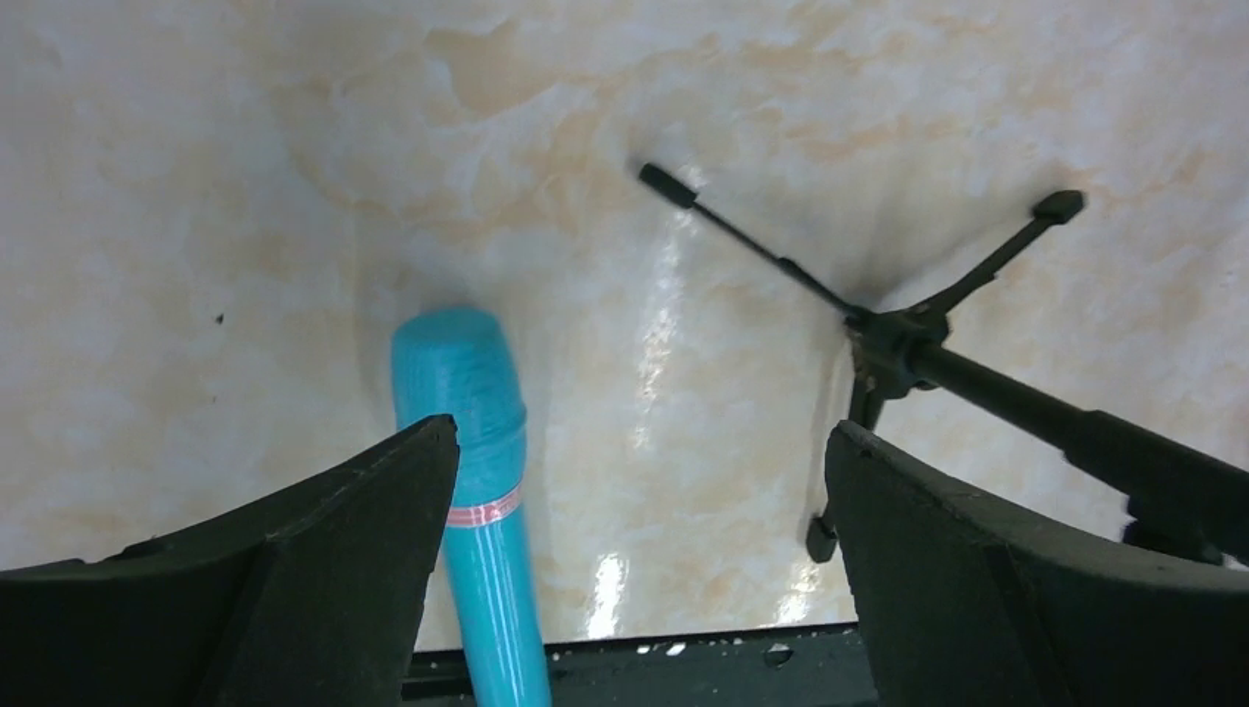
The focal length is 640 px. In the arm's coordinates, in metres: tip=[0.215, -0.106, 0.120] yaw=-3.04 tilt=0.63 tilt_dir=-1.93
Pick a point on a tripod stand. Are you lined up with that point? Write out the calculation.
Tripod stand: pixel (1186, 489)
Going straight down, the gripper lands at: (547, 321)
Gap right in the picture: about 0.133 m
Gap up in the picture: about -0.017 m
Picture right, in the arm's axes = (cos(yaw), sin(yaw)) = (cos(-3.04), sin(-3.04)) = (-0.995, -0.101)
Picture up, in the arm's axes = (-sin(yaw), cos(yaw)) = (0.101, -0.995)
Move = gap right * picture right + gap up * picture up = 0.133 * (-0.995, -0.101) + (-0.017) * (0.101, -0.995) = (-0.134, 0.003) m
Goal = tip + move = (0.215, -0.106) + (-0.134, 0.003) = (0.081, -0.103) m
Distance to move = sqrt((-0.134)^2 + 0.003^2) = 0.134 m
Lined up (within 0.02 m)? 0.134 >= 0.02, so no
